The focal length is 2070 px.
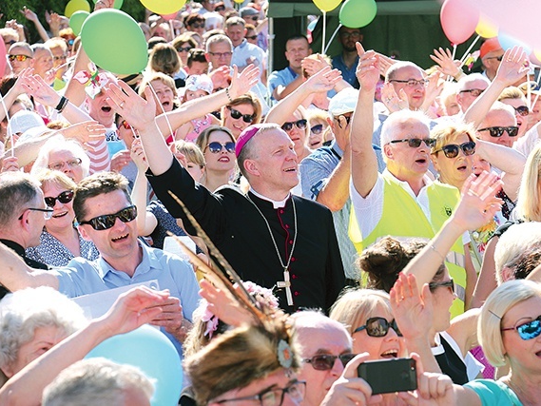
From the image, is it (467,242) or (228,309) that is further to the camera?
(467,242)

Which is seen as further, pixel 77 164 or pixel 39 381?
pixel 77 164

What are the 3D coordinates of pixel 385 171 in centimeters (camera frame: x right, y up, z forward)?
(64, 17, 1152)

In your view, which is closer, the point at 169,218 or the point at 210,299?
the point at 210,299

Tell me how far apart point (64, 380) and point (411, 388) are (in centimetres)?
141

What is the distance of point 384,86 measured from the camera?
1475cm

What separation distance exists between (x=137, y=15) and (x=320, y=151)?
58.2 ft

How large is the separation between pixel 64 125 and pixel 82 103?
1.73 metres

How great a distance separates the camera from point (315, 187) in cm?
1227

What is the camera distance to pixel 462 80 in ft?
52.4

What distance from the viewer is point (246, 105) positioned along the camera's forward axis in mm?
14774

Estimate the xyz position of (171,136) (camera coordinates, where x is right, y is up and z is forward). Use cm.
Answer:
(-68, 45, 1414)

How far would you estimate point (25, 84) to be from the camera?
14.2m

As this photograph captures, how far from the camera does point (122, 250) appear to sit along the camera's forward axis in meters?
9.25

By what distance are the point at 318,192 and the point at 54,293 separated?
5.09 m

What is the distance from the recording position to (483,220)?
8387 mm

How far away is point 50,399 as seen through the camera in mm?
5163

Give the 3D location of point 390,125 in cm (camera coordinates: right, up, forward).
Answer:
(66, 43, 1138)

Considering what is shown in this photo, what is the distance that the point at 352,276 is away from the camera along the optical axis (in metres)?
11.3

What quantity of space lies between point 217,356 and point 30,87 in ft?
30.1

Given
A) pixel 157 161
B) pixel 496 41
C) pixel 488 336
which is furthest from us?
pixel 496 41

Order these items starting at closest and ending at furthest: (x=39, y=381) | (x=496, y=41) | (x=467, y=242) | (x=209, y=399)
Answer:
(x=209, y=399) → (x=39, y=381) → (x=467, y=242) → (x=496, y=41)

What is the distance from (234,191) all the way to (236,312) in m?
4.67
